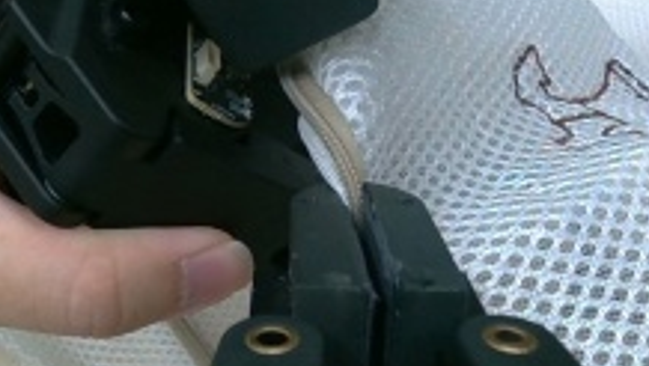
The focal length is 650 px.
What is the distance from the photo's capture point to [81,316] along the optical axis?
0.090 meters

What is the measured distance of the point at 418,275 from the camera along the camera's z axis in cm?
9.7

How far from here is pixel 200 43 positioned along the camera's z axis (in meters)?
0.097

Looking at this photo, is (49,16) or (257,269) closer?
(49,16)

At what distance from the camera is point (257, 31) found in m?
0.089

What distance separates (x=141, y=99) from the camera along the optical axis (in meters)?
0.088

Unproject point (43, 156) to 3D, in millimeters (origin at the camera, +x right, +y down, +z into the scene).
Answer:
(-40, -4, 90)

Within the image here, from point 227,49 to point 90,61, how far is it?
0.061 ft

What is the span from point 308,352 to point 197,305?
25 millimetres

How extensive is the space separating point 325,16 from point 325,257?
3.7 cm

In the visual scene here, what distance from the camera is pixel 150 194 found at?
9.2 centimetres

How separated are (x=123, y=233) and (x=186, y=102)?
2.2 cm

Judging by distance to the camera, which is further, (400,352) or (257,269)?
(257,269)

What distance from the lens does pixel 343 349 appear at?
94 mm

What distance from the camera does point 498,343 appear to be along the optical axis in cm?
8.7

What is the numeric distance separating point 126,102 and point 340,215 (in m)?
0.046

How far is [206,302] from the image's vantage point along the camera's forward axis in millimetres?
102

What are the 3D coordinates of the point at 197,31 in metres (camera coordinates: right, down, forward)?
(-0.019, -0.023, 0.098)

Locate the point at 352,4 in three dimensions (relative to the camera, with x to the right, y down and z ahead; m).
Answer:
(0.004, -0.024, 0.089)
